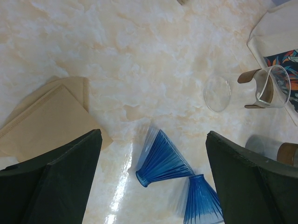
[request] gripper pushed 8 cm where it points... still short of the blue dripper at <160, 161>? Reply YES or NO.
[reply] NO
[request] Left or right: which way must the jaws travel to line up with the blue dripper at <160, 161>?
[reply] right
